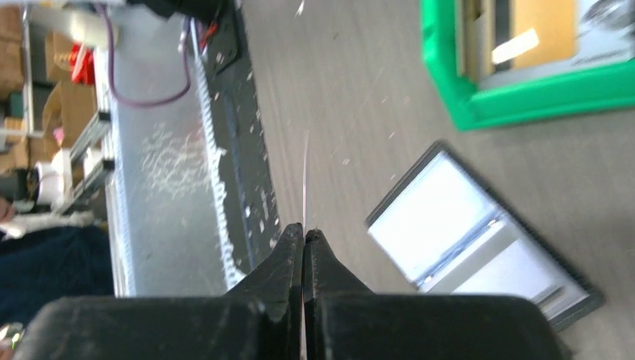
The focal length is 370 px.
Depth to the spot at pixel <324, 285>, please.
Options: 47 millimetres | 87 millimetres | 160 millimetres
87 millimetres
I'd like the distance from the camera to the spot at pixel <33, 84>.
Options: 5348 millimetres | 3344 millimetres
3344 millimetres
How far does the spot at pixel <51, 293> lie from the point of view of this shot?
Options: 938 millimetres | 430 millimetres
938 millimetres
Which of the two, the spot at pixel <262, 224> or the spot at pixel <173, 74>, is further from the camera?
Options: the spot at pixel <173, 74> | the spot at pixel <262, 224>
the spot at pixel <173, 74>
distance from camera to the spot at pixel <355, 32>?
Options: 753 millimetres | 1526 millimetres | 371 millimetres
371 millimetres
what depth is the spot at pixel <560, 131> at
Options: 249 millimetres | 160 millimetres
249 millimetres
dist the spot at pixel <173, 74> to the spot at pixel <355, 32>?
Options: 387 millimetres | 105 millimetres | 251 millimetres | 162 millimetres
387 millimetres
